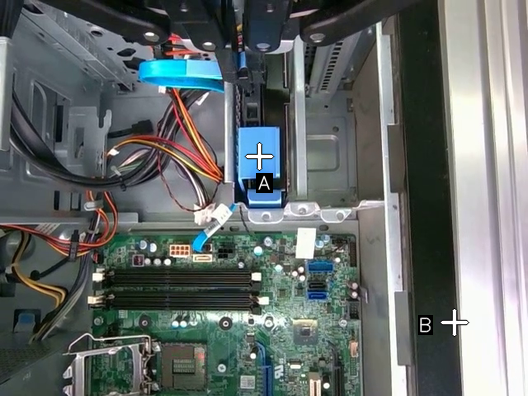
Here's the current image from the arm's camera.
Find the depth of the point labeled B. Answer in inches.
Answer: 5.5 inches
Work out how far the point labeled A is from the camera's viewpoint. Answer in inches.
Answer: 6.5 inches
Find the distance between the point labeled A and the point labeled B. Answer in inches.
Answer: 4.5 inches
